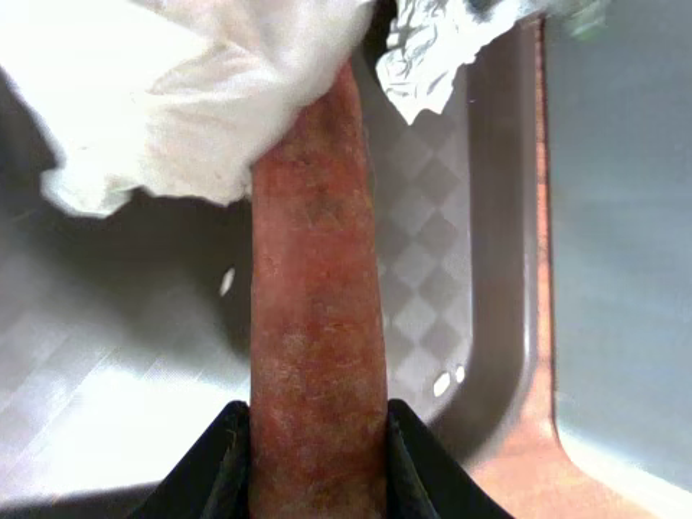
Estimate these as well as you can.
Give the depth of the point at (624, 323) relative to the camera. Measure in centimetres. about 14 centimetres
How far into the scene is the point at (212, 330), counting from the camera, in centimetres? about 14 centimetres
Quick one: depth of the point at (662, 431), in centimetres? about 14 centimetres
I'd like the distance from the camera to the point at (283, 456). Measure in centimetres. about 7 centimetres
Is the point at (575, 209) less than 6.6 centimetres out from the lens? no
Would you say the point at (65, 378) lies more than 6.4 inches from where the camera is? no
